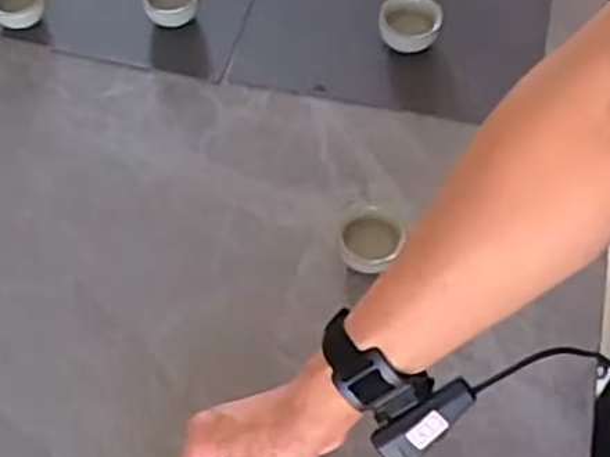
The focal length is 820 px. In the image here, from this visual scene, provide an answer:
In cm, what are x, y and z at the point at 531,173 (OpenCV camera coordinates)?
(11.1, -2.7, 42.3)

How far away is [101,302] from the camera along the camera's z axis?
0.695m

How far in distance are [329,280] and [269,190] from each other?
10.7 cm

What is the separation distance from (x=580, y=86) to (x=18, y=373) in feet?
1.580

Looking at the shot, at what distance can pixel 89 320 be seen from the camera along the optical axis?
2.254 ft

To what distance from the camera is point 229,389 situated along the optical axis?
26.28 inches

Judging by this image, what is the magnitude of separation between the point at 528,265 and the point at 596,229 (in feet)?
0.123

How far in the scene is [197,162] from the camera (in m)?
0.762

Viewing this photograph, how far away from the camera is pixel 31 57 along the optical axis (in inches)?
32.08

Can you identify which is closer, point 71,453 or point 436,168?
point 71,453

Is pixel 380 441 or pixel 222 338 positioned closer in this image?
pixel 380 441

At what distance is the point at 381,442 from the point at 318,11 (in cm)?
48.4

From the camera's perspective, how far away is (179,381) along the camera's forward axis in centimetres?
66.7

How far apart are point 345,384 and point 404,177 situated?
0.305 metres

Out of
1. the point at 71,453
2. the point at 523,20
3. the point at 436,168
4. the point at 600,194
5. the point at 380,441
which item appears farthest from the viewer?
the point at 523,20

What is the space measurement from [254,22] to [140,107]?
0.146m

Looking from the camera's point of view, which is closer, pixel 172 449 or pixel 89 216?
pixel 172 449

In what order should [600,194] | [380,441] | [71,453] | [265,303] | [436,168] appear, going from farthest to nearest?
1. [436,168]
2. [265,303]
3. [71,453]
4. [380,441]
5. [600,194]

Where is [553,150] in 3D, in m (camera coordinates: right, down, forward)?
(0.120, -0.038, 0.417)

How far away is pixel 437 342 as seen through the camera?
486 millimetres

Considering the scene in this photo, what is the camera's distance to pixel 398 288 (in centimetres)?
47.4

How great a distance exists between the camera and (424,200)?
0.740 m

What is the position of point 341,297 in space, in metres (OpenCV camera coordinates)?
(0.030, 0.058, 0.697)
